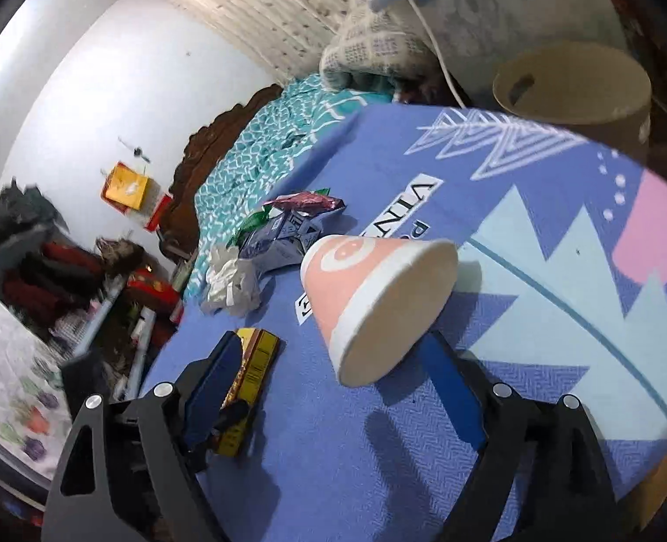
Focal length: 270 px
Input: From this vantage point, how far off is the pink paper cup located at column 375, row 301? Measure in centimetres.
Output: 10.2 centimetres
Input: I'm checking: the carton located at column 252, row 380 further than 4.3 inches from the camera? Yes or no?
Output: Yes
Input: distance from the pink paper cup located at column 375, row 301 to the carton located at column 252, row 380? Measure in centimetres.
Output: 16.0 centimetres
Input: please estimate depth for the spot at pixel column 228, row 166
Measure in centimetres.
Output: 183.3 centimetres
